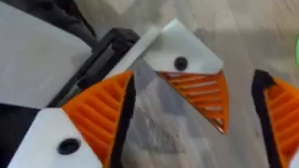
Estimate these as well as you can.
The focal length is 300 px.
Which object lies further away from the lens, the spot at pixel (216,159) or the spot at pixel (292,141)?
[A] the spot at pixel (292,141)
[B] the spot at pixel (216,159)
[B]
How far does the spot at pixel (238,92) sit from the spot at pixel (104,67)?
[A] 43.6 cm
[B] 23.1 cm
[B]
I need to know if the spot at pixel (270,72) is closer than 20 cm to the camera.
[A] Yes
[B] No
[B]
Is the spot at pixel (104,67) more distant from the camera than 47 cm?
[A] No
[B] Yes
[A]
